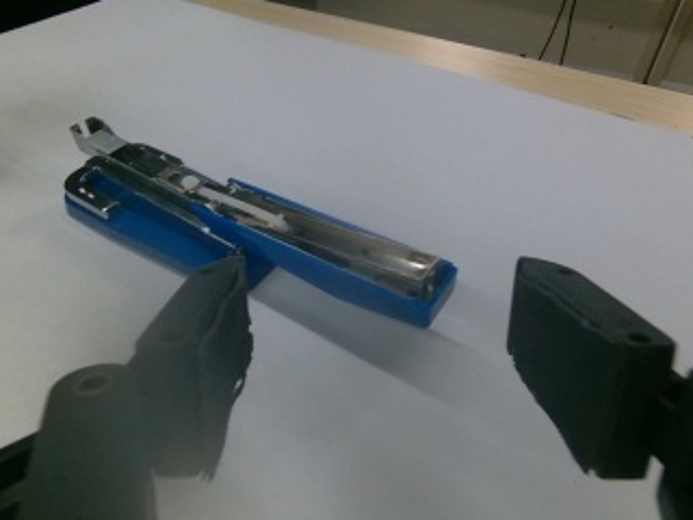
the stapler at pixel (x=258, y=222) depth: 19.2 cm
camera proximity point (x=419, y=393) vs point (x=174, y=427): point (x=174, y=427)
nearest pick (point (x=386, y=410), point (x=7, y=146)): point (x=386, y=410)
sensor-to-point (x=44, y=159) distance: 29.8 cm
